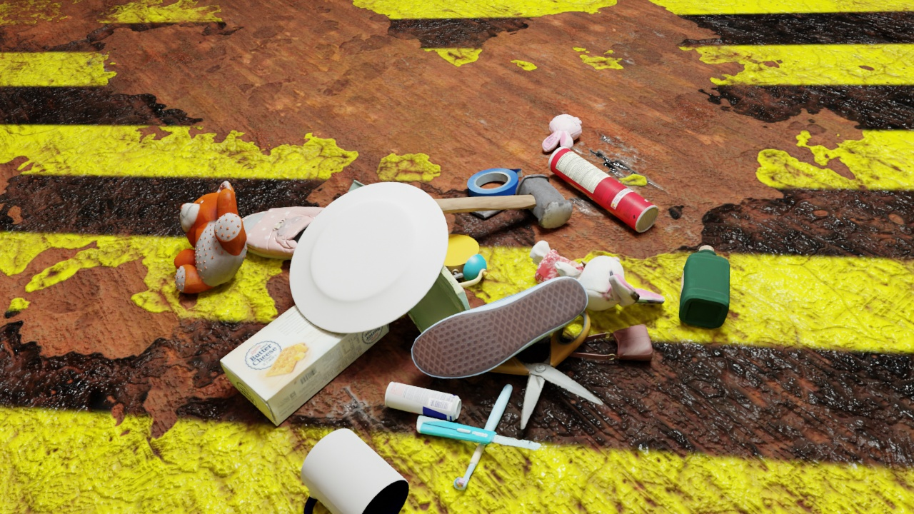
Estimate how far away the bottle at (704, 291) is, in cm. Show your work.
Edge pixels: (710, 246), (701, 327)
Actual size parallel to the image plane ~ 11.6 cm
Size in the image = sqrt((710 - 701)**2 + (327 - 246)**2) = 81 px
Focal length ~ 660 px
Distance = focal length * actual size / size in the image = 660 * 11.6 / 81 = 94.5 cm
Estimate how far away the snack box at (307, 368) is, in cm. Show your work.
Edge pixels: (272, 422), (388, 325)
Actual size parallel to the image plane ~ 20.8 cm
Size in the image = sqrt((388 - 272)**2 + (422 - 325)**2) = 151 px
Distance = focal length * actual size / size in the image = 660 * 20.8 / 151 = 90.9 cm
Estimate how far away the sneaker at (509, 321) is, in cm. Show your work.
Edge pixels: (413, 362), (587, 299)
Actual size parallel to the image plane ~ 24.8 cm
Size in the image = sqrt((587 - 413)**2 + (362 - 299)**2) = 185 px
Distance = focal length * actual size / size in the image = 660 * 24.8 / 185 = 88.5 cm
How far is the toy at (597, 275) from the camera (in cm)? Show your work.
Edge pixels: (537, 268), (664, 298)
Actual size parallel to the image plane ~ 18.6 cm
Size in the image = sqrt((664 - 537)**2 + (298 - 268)**2) = 130 px
Distance = focal length * actual size / size in the image = 660 * 18.6 / 130 = 94.4 cm
